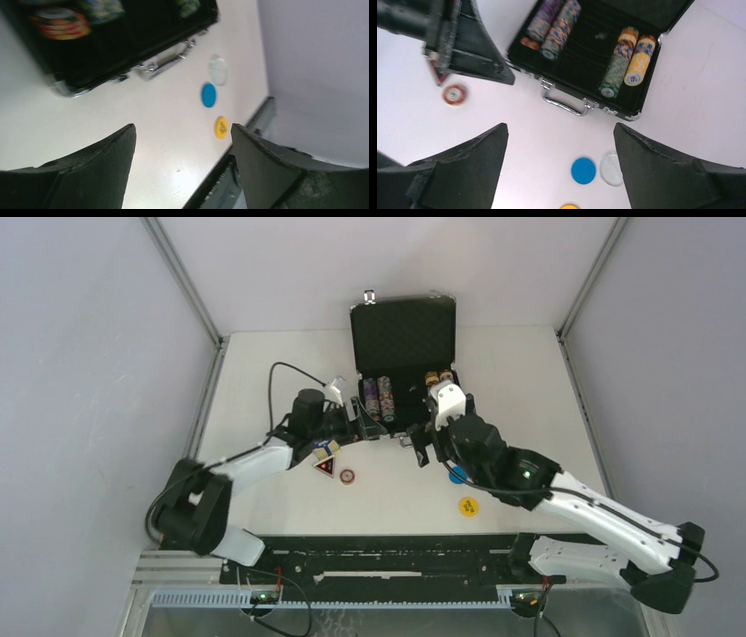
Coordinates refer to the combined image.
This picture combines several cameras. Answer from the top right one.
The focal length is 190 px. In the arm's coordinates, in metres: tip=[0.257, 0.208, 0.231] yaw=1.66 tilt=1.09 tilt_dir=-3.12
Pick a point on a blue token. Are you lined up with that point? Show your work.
Blue token: at (583, 171)
Spot straight below the gripper: (547, 135)
Error right in the image ~ 0.073 m
Error up in the image ~ -0.070 m
Image right, in the arm's axes = (cos(yaw), sin(yaw)) = (cos(1.66), sin(1.66)) = (-0.089, 0.996)
Image up, in the arm's axes = (-sin(yaw), cos(yaw)) = (-0.996, -0.089)
Move = error right * image right + error up * image up = 0.073 * (-0.089, 0.996) + (-0.070) * (-0.996, -0.089) = (0.063, 0.079) m
Target = tip + move = (0.257, 0.208) + (0.063, 0.079) = (0.320, 0.287) m
Distance to move = sqrt(0.063**2 + 0.079**2) = 0.101 m
Lined up (within 0.02 m)? 0.101 >= 0.02, so no
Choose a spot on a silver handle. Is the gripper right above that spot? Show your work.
Silver handle: at (561, 102)
Spot straight below the gripper: (547, 135)
Error right in the image ~ 0.030 m
Error up in the image ~ 0.070 m
Image right, in the arm's axes = (cos(yaw), sin(yaw)) = (cos(1.66), sin(1.66)) = (-0.089, 0.996)
Image up, in the arm's axes = (-sin(yaw), cos(yaw)) = (-0.996, -0.089)
Move = error right * image right + error up * image up = 0.030 * (-0.089, 0.996) + 0.070 * (-0.996, -0.089) = (-0.072, 0.024) m
Target = tip + move = (0.257, 0.208) + (-0.072, 0.024) = (0.185, 0.232) m
Distance to move = sqrt((-0.072)**2 + 0.024**2) = 0.076 m
Lined up (within 0.02 m)? 0.076 >= 0.02, so no
